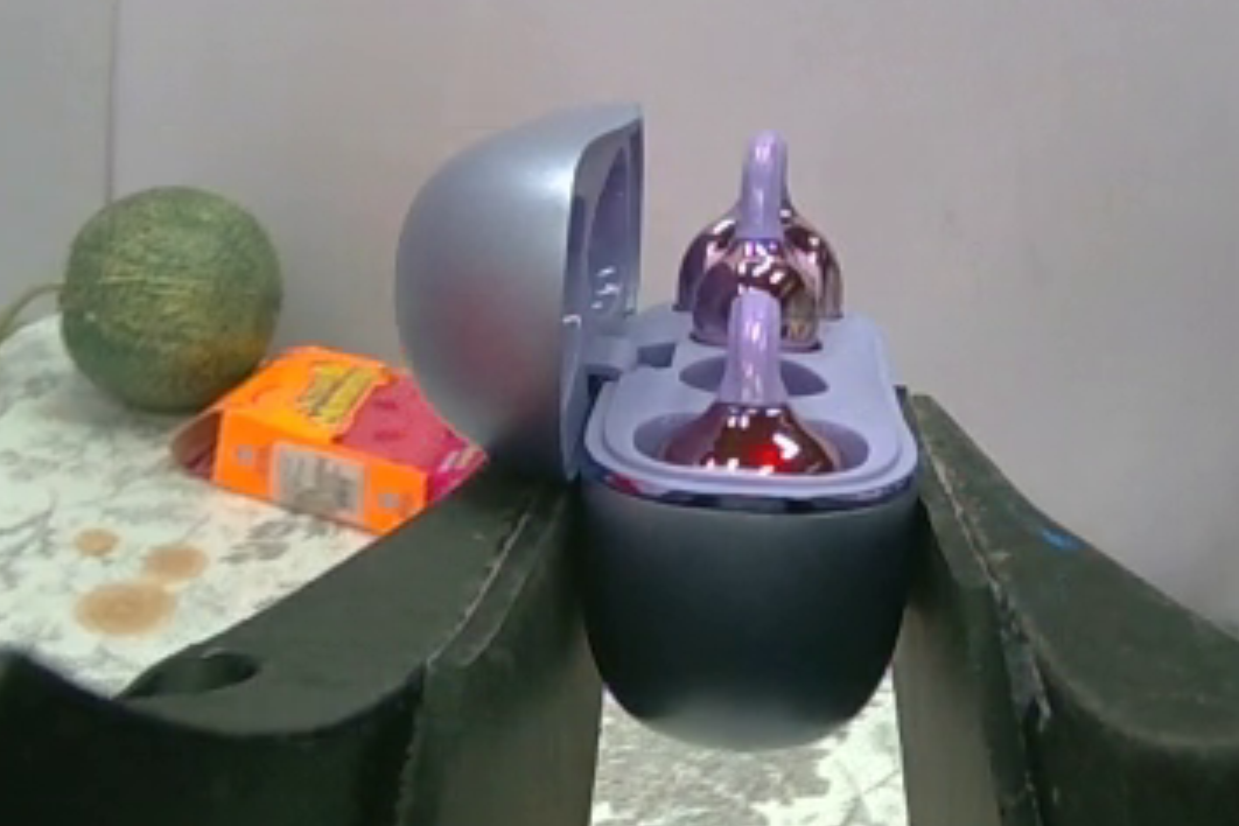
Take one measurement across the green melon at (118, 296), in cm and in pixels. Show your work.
Real size ≈ 10.9 cm
Opposite edges: (109, 204), (129, 406)
Size in the image = √((129 − 109)² + (406 − 204)²) = 203 px
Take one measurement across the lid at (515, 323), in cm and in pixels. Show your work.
Real size ≈ 2.7 cm
Opposite edges: (510, 466), (523, 127)
Size in the image = √((523 − 510)² + (466 − 127)²) = 339 px
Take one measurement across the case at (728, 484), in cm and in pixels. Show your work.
Real size ≈ 5.4 cm
Opposite edges: (509, 132), (864, 702)
Size in the image = √((864 − 509)² + (702 − 132)²) = 672 px
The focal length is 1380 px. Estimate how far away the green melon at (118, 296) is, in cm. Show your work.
Depth = focal length × real size / size in the image = 1380 × 10.9 / 203 = 74.1 cm
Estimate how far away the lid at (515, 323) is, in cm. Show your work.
Depth = focal length × real size / size in the image = 1380 × 2.7 / 339 = 11.0 cm
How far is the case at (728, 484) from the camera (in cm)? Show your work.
Depth = focal length × real size / size in the image = 1380 × 5.4 / 672 = 11.1 cm
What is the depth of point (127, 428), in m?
0.740
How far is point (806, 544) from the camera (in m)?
0.100
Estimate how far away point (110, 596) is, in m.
0.604
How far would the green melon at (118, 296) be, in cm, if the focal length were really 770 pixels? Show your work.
Depth = focal length × real size / size in the image = 770 × 10.9 / 203 = 41.3 cm
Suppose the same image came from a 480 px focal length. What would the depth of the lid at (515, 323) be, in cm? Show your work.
Depth = focal length × real size / size in the image = 480 × 2.7 / 339 = 3.8 cm
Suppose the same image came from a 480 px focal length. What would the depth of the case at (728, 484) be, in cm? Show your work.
Depth = focal length × real size / size in the image = 480 × 5.4 / 672 = 3.9 cm
